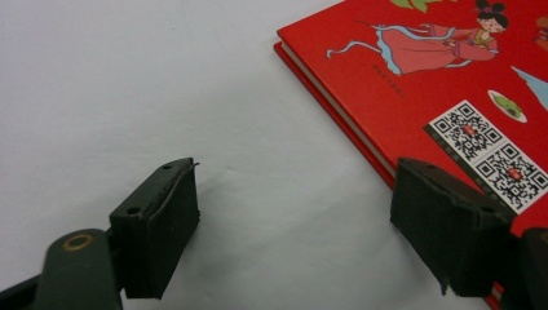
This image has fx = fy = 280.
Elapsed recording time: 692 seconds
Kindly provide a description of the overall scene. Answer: A red hardcover book with illustrations and two QR codes on its cover lies on a plain white surface, extending beyond the right side of the view. Two dark gripper fingers reach in from the lower left and lower right, with an open gap between them.
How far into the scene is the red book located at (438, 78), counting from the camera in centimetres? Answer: 10
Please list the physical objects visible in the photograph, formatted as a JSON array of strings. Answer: ["red book", "left gripper finger", "right gripper finger", "white surface"]
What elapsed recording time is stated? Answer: The stated elapsed recording time is 692 seconds.
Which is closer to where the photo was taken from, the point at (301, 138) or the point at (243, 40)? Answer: point at (301, 138)
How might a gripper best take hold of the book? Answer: Grip its exposed edge across the thickness.
